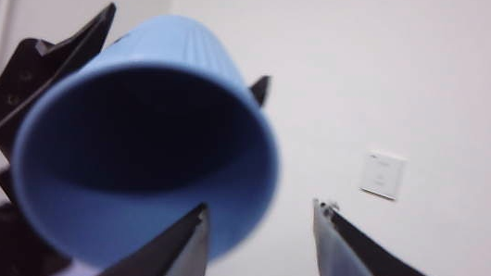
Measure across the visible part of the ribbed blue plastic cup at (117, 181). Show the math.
Physical size: about 7.0 cm
Opposite edges: (40, 233), (250, 93)
Size in the image = sqrt((250 - 40)^2 + (233 - 93)^2) = 252 px
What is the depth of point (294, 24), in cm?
110.2
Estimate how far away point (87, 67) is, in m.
0.109
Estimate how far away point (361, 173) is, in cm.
93.4
